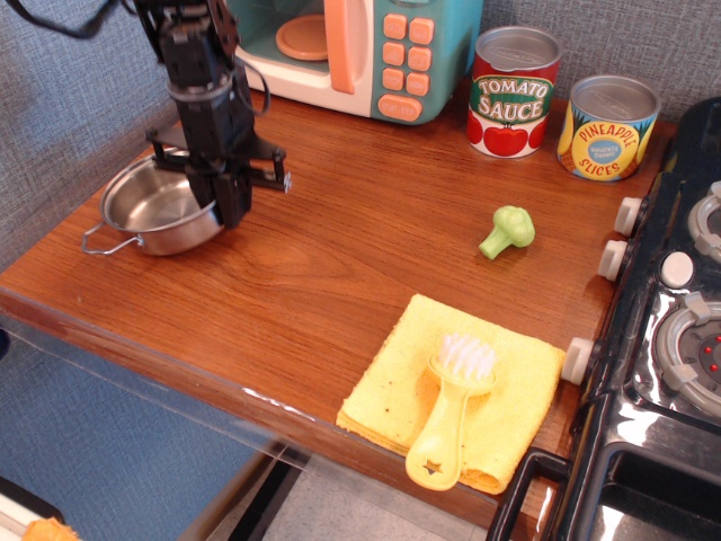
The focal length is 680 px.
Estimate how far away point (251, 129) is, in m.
0.47
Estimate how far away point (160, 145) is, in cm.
47.4
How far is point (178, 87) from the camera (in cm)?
41.8
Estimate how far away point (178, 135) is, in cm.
46.4
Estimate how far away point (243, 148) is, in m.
0.45
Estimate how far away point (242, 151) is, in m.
0.45
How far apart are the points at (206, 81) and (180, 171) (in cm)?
8.6
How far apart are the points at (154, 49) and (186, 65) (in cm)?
2.2
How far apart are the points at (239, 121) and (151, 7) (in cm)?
8.7
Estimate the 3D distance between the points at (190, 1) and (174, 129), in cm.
11.8
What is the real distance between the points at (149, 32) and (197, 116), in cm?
5.7
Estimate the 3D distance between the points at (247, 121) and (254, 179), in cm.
4.1
